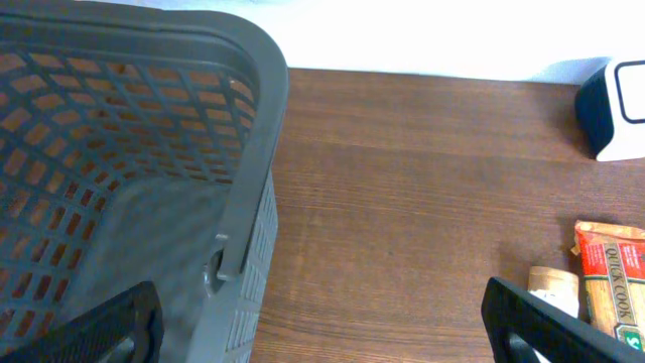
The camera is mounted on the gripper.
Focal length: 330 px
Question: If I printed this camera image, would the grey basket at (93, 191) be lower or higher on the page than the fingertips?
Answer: higher

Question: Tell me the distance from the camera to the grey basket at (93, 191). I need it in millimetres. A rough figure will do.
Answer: 415

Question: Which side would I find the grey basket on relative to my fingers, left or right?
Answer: left

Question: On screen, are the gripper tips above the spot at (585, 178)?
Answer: no

